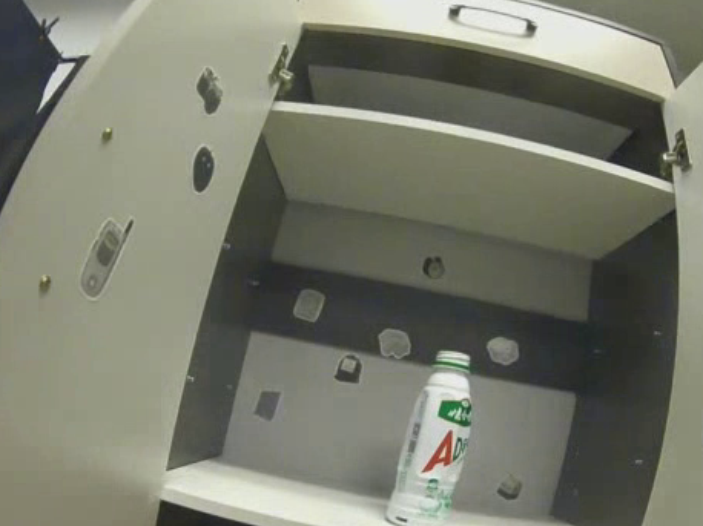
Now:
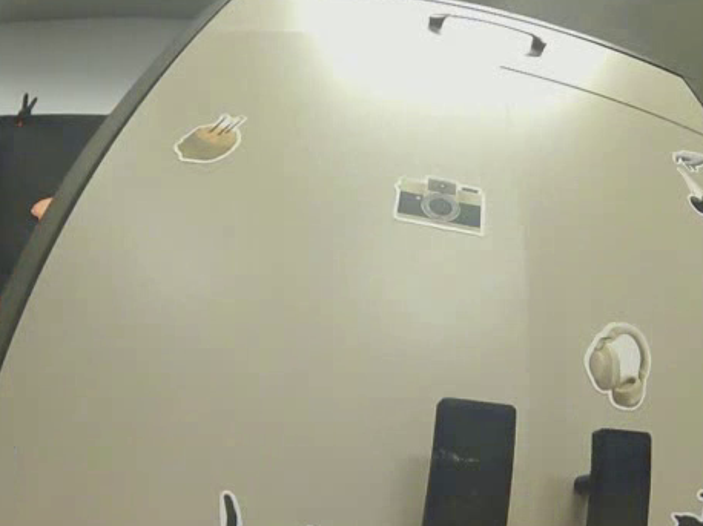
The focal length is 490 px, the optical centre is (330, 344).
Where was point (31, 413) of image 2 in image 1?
[206, 257]
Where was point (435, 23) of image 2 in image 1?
[453, 13]
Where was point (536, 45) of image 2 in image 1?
[530, 28]
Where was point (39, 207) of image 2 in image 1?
hidden
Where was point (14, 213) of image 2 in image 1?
hidden
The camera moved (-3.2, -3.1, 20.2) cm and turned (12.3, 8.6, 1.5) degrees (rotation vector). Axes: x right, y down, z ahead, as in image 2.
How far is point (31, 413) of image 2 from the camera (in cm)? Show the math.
In image 1: (206, 257)
Lens distortion: too large to triangulate
Depth by eye ≈ 19.4 cm
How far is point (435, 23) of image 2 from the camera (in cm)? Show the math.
In image 1: (453, 13)
Lens distortion: too large to triangulate
Depth by eye ≈ 35.9 cm
